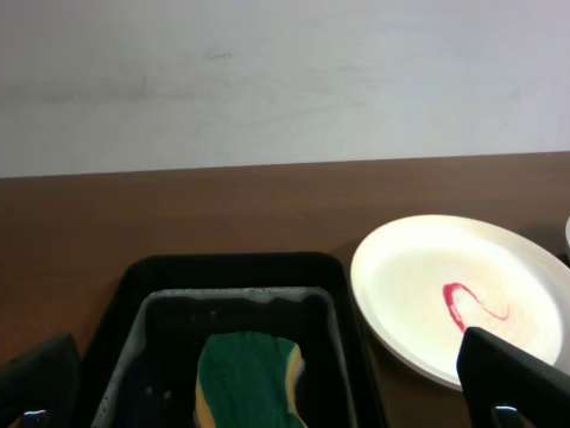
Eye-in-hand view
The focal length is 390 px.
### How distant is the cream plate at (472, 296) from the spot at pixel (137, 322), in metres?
0.293 metres.

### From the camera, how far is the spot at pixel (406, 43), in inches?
22.5 inches.

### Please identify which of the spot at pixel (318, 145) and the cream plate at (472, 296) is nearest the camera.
The cream plate at (472, 296).

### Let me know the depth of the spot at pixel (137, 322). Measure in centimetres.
32.0 centimetres.

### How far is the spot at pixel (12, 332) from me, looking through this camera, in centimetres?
32.8 centimetres.

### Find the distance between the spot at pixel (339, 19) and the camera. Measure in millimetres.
549 millimetres.

